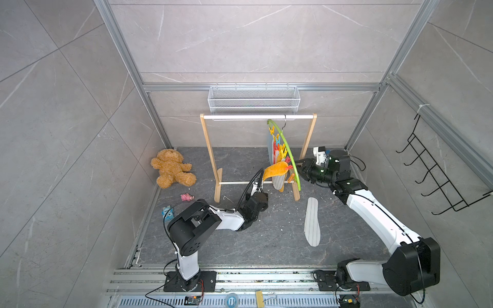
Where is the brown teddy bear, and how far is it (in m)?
(170, 164), 1.035 m
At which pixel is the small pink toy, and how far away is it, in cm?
(186, 197), 96.5 cm
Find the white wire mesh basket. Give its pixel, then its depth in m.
(224, 98), 0.938 m
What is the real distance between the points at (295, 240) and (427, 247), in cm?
50.1
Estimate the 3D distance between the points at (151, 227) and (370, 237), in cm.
103.2
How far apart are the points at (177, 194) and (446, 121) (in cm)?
118.0
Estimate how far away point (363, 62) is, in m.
0.868
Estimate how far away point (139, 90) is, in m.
0.920
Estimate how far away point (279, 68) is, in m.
0.874
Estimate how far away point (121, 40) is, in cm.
77.0
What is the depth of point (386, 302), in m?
0.711
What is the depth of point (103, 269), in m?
0.722
